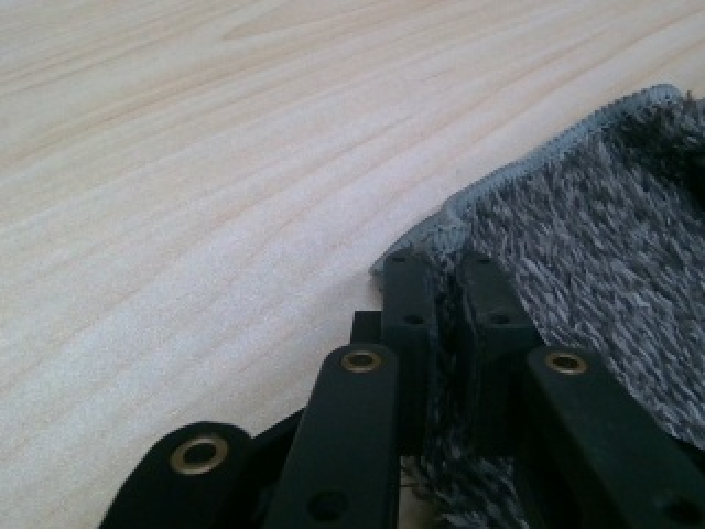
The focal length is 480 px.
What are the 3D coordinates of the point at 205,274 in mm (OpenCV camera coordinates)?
(-35, 2, 120)

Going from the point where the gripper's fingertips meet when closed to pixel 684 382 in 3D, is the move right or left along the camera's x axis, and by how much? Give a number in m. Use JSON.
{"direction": "right", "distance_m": 0.046}

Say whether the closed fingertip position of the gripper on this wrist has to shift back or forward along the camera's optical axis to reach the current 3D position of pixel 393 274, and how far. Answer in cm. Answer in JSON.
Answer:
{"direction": "back", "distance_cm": 2.0}

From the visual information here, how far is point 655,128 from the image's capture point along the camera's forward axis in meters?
0.11

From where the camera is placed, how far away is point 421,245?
101 mm

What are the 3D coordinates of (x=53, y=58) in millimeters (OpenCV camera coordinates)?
(-87, -61, 149)

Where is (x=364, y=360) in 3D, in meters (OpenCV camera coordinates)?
(0.002, 0.014, 0.071)

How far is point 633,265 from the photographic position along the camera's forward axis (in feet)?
0.33

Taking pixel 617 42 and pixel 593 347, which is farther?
pixel 617 42

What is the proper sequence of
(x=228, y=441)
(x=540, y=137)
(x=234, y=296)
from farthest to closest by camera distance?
1. (x=540, y=137)
2. (x=234, y=296)
3. (x=228, y=441)

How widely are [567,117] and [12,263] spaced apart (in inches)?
6.11

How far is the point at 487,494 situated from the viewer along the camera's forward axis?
0.269ft

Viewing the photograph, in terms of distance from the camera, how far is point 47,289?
0.387ft

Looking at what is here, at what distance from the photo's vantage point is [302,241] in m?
0.12

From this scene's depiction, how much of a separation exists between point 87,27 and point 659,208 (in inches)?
6.76

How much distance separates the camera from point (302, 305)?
116 millimetres

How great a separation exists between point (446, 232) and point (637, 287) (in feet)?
0.14

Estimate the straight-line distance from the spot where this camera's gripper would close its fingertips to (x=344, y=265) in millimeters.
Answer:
25

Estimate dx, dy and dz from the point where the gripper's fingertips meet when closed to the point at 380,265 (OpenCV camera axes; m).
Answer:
(-0.013, -0.007, 0.006)

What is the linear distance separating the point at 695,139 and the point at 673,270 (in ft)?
0.10

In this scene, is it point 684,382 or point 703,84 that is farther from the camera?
point 703,84

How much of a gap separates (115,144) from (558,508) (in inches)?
5.31

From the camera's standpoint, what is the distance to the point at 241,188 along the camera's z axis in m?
0.13

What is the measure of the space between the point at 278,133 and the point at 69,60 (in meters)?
0.07

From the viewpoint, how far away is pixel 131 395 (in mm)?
108

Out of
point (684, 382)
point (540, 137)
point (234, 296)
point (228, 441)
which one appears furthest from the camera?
point (540, 137)

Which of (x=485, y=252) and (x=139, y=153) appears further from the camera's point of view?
(x=139, y=153)
